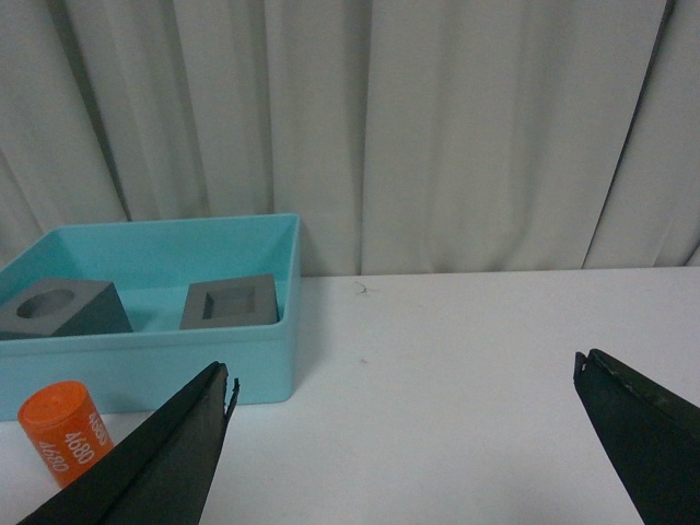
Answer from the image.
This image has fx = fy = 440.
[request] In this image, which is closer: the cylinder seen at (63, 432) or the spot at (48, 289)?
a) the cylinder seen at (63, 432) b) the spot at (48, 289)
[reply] a
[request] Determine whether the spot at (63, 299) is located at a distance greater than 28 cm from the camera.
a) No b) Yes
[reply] b
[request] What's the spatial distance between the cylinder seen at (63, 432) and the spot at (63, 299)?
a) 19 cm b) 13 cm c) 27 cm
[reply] a
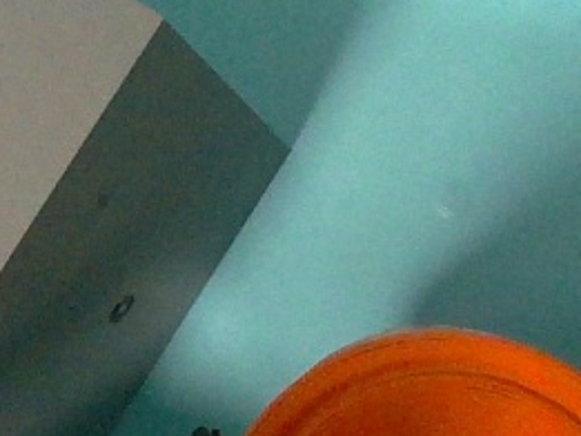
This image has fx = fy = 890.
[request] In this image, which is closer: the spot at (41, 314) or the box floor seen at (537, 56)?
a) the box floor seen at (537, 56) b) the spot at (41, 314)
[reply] b
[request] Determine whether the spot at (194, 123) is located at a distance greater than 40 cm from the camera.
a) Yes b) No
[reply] b
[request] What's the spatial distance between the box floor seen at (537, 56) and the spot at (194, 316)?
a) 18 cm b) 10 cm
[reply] b
